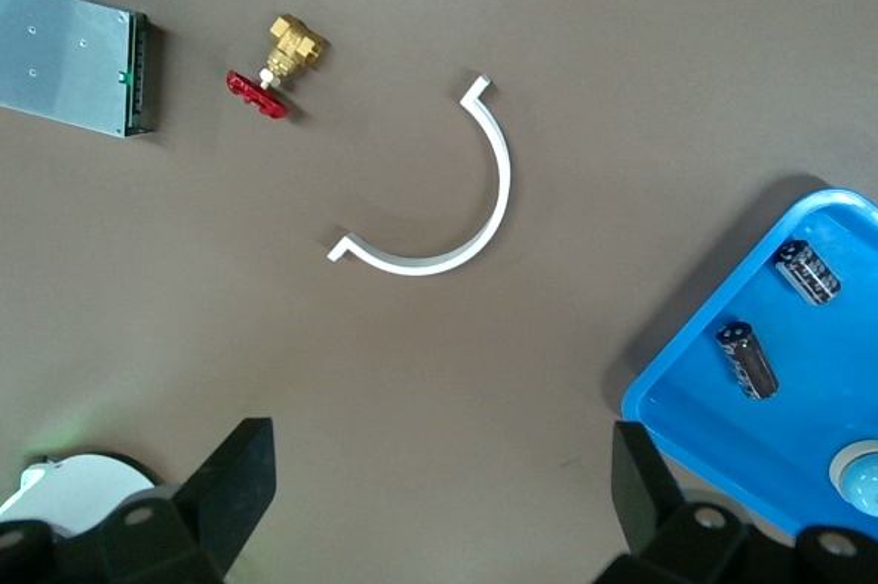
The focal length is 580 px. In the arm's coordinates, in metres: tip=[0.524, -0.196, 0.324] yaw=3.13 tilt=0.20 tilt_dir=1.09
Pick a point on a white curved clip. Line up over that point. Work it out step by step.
White curved clip: pixel (393, 264)
Where the gripper would land: (501, 210)
Error right in the image ≈ -0.090 m
Error up in the image ≈ -0.048 m
Image right, in the arm's axes = (cos(yaw), sin(yaw)) = (cos(3.13), sin(3.13)) = (-1.000, 0.012)
Image up, in the arm's axes = (-sin(yaw), cos(yaw)) = (-0.012, -1.000)
Move = error right · image right + error up · image up = -0.090 · (-1.000, 0.012) + (-0.048) · (-0.012, -1.000) = (0.091, 0.047) m
Target = tip + move = (0.524, -0.196) + (0.091, 0.047) = (0.615, -0.149) m
Length of the move = √(0.091² + 0.047²) = 0.102 m
Lined up before the move (within 0.02 m)? 0.102 ≥ 0.02, so no
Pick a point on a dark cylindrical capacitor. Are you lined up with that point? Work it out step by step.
Dark cylindrical capacitor: pixel (739, 343)
Where the gripper would land: (501, 210)
Error right in the image ≈ 0.194 m
Error up in the image ≈ -0.109 m
Image right, in the arm's axes = (cos(yaw), sin(yaw)) = (cos(3.13), sin(3.13)) = (-1.000, 0.012)
Image up, in the arm's axes = (-sin(yaw), cos(yaw)) = (-0.012, -1.000)
Move = error right · image right + error up · image up = 0.194 · (-1.000, 0.012) + (-0.109) · (-0.012, -1.000) = (-0.193, 0.111) m
Target = tip + move = (0.524, -0.196) + (-0.193, 0.111) = (0.331, -0.085) m
Length of the move = √((-0.193)² + 0.111²) = 0.223 m
Lined up (within 0.02 m)? 0.223 ≥ 0.02, so no
